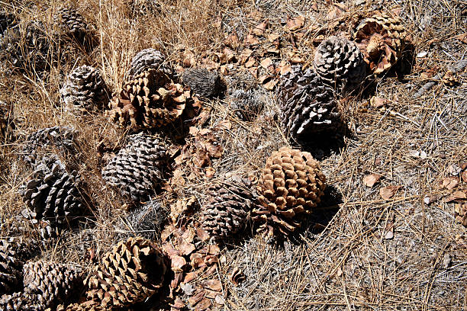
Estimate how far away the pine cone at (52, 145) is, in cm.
277.5
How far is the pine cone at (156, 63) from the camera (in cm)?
295.9
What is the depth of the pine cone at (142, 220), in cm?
249.6
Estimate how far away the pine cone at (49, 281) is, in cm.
227.0
